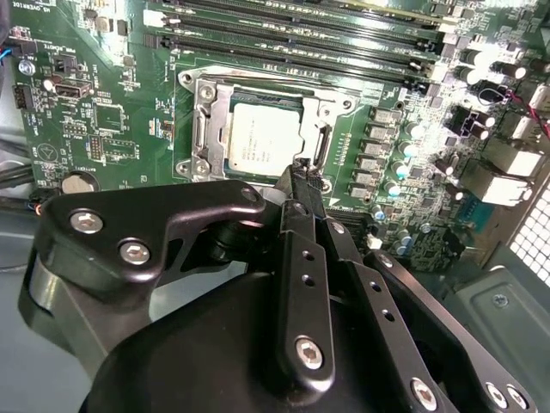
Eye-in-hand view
1. If I'm looking through this camera, how far away is the spot at (429,33) (inches)? Answer in a sentence.
From the lens, the spot at (429,33) is about 7.1 inches away.
2. Can you tell how far the spot at (318,145) is from the camera (inches)? Tell me briefly.
The depth of the spot at (318,145) is 8.2 inches.
3. Looking at this photo, what's the depth of the spot at (292,333) (inches)? Answer in a sentence.
Looking through the camera, the spot at (292,333) is about 2.7 inches away.
4. Checking: how far is the spot at (450,82) from my camera right now (inches)? Answer in a sentence.
In camera coordinates, the spot at (450,82) has a depth of 7.8 inches.
5. I need to know if the spot at (125,202) is closer than 1.6 inches to the camera. True or false?
False.
6. The spot at (449,211) and the spot at (138,198): which is further from the camera? Answer in a sentence.
Given the spot at (449,211) and the spot at (138,198), the farther one from the lens is the spot at (449,211).
7. How far is the spot at (449,211) to the spot at (292,333) (inches)? Answer in a sentence.
The distance of the spot at (449,211) from the spot at (292,333) is about 8.4 inches.
